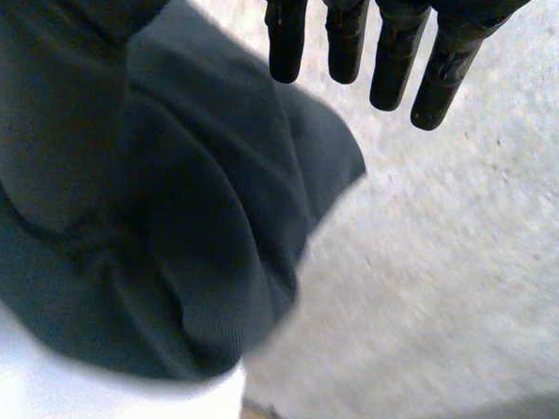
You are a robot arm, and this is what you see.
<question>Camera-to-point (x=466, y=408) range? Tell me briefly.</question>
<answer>Roughly 92.7 cm.</answer>
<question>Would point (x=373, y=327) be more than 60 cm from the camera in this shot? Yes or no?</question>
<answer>Yes</answer>
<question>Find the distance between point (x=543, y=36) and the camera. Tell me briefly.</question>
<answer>Maybe 46.6 cm.</answer>
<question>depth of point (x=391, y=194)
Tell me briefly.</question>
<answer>The camera is 60.3 cm from point (x=391, y=194).</answer>
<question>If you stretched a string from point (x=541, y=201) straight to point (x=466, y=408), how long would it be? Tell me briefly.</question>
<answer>I'd say 61.4 cm.</answer>
